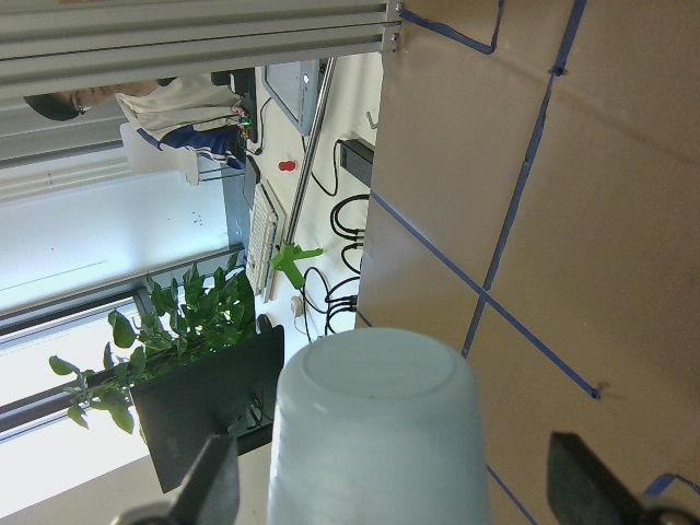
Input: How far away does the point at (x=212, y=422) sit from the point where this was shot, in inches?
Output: Maybe 44.5 inches.
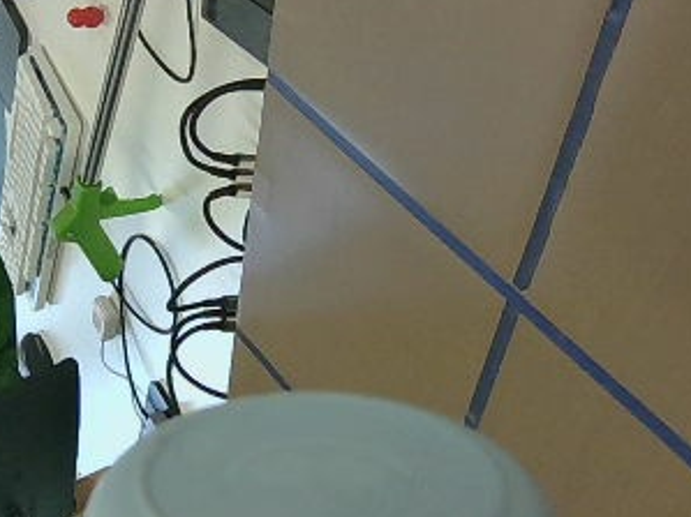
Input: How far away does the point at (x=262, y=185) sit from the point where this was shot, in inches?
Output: Maybe 29.8 inches.
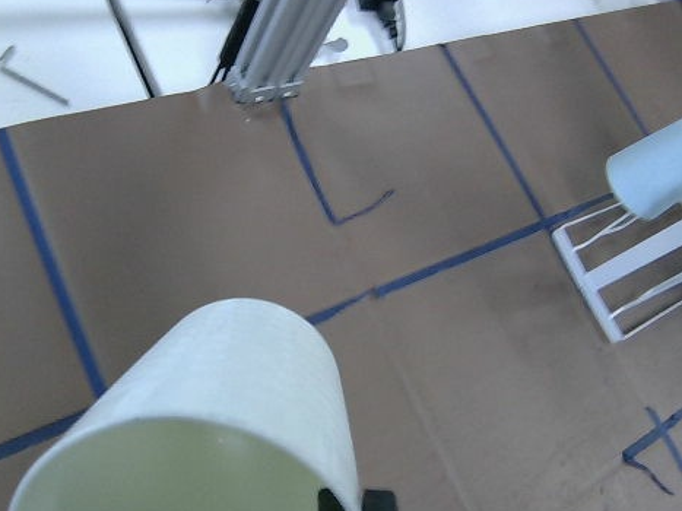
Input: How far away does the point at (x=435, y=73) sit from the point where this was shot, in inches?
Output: Maybe 32.4 inches.
